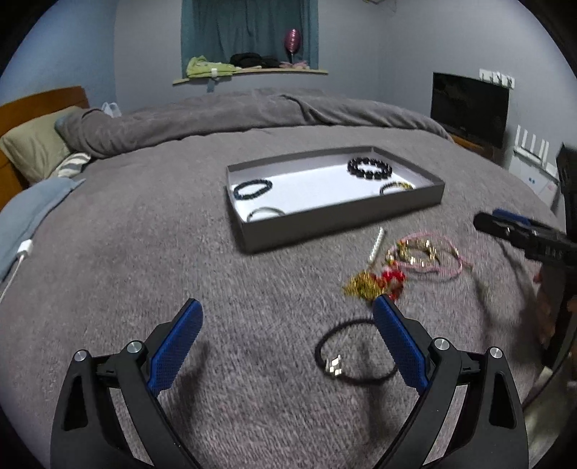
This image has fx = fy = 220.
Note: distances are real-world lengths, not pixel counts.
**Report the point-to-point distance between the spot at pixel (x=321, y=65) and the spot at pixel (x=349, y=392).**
Approximately 262.3 cm.

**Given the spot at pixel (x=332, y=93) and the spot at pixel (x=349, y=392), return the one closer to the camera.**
The spot at pixel (x=349, y=392), it seems.

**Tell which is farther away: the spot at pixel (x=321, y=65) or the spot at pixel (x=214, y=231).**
The more distant is the spot at pixel (x=321, y=65).

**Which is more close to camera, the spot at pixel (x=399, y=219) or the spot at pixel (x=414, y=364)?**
It looks like the spot at pixel (x=414, y=364) is nearer.

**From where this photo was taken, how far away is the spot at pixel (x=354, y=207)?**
About 22.1 cm.

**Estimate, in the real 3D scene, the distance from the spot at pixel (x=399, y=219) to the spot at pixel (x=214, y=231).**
About 21.7 cm, straight-line.

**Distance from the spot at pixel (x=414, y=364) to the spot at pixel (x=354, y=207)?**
~17.8 cm

